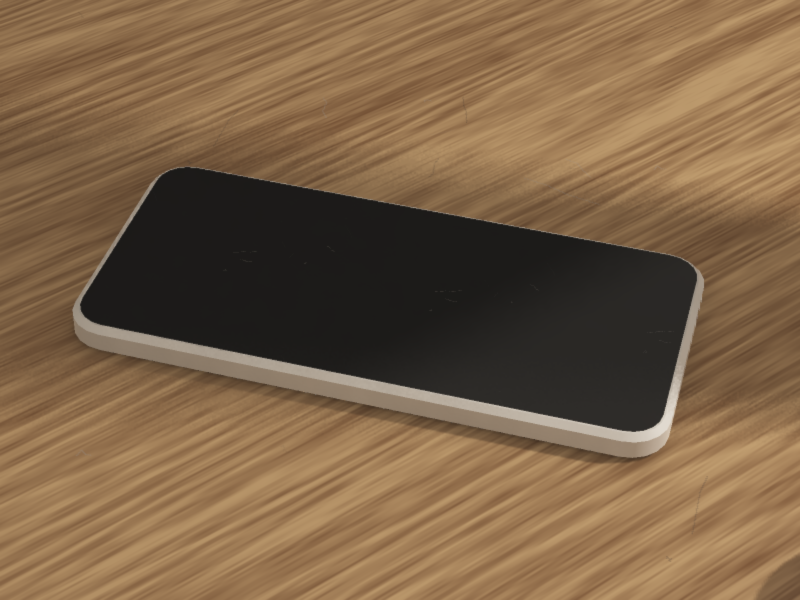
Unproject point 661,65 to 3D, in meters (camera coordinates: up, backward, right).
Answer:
(0.072, -0.591, 0.080)

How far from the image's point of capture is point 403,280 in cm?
49.4

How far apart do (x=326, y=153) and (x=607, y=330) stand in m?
0.112

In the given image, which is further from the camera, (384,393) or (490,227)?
(490,227)

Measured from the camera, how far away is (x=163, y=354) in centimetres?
47.6

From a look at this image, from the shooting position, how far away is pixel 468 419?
46.2 cm

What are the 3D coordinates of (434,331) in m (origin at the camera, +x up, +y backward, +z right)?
(-0.008, -0.479, 0.009)

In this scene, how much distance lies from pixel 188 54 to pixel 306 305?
135mm

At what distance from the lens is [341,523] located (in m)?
0.439

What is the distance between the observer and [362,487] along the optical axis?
0.448m

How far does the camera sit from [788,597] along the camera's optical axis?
42.5cm

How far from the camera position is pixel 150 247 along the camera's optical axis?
50.2cm

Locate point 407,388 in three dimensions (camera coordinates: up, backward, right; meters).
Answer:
(-0.021, -0.463, 0.002)

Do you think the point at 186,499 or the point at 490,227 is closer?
the point at 186,499

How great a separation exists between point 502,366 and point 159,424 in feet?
0.276

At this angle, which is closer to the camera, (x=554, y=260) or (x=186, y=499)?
(x=186, y=499)

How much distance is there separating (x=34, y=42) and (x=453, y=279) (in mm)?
175

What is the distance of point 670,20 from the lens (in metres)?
0.611

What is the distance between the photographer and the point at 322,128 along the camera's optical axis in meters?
0.560

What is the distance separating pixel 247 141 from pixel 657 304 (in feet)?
0.444
